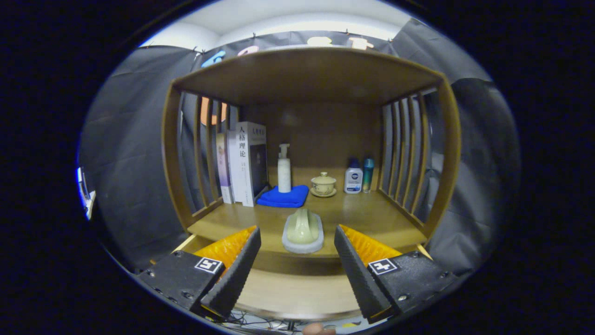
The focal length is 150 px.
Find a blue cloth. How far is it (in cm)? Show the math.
Pixel: (275, 199)
Edges: (261, 196), (306, 196)
Size in pixels = 306 - 261 = 45 px
Physical size ≈ 13.6 cm
Distance from the camera = focal length · physical size / size in pixels = 150 · 13.6 / 45 = 45.3 cm
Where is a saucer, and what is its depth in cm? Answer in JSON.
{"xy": [323, 196], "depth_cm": 46.9}
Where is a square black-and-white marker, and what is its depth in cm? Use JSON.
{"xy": [207, 264], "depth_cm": 5.8}
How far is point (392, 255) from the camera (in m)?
0.074
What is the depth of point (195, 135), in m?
0.288
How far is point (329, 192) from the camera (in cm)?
47.4
